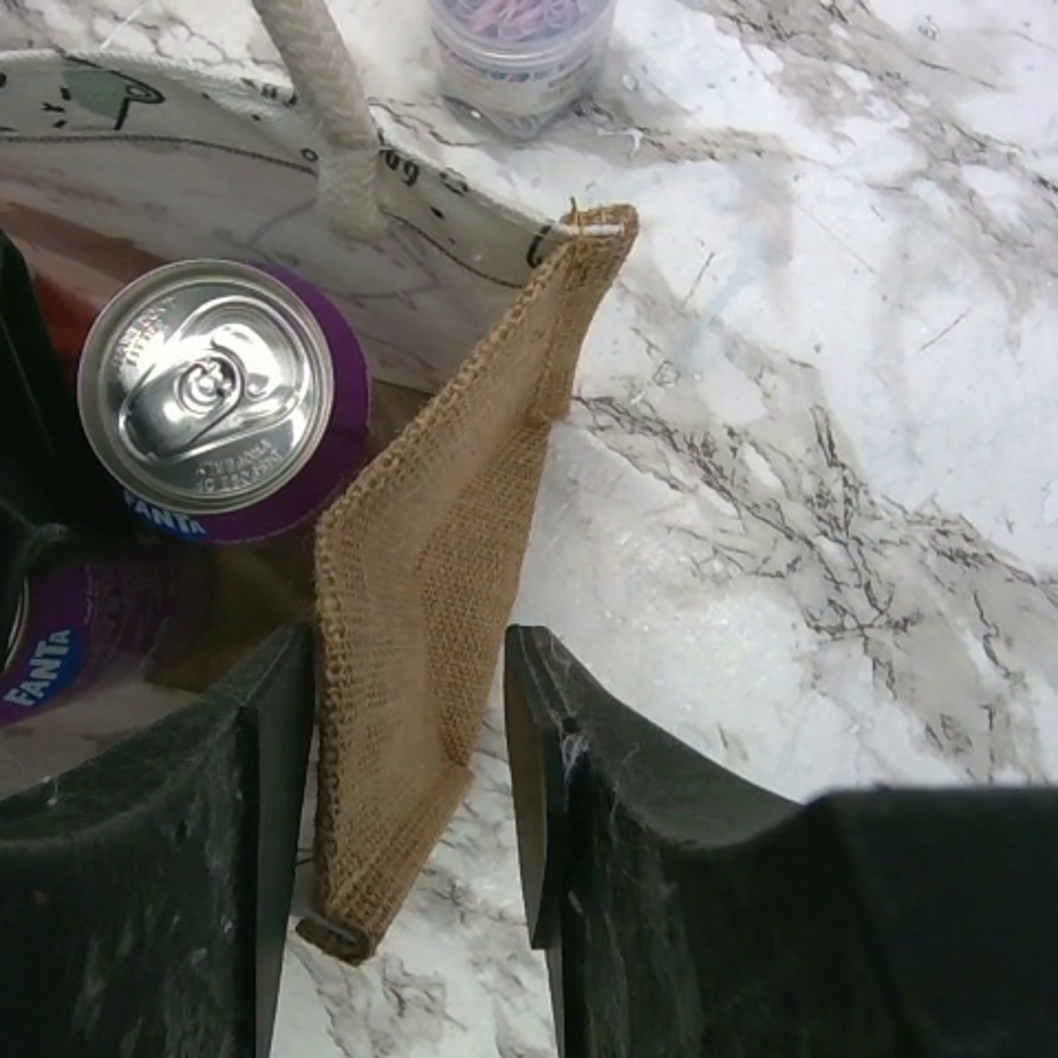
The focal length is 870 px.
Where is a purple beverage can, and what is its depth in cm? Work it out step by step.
Pixel: (221, 373)
Endpoints: (80, 402), (369, 402)
Apparent size = 369 - 80 = 289 px
Real size ≈ 6.3 cm
Depth = focal length * real size / apparent size = 870 * 6.3 / 289 = 19.0 cm
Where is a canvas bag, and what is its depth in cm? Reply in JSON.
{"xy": [120, 164], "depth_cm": 18.0}
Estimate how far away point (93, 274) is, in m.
0.245
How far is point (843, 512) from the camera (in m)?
0.288
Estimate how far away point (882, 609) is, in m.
0.286
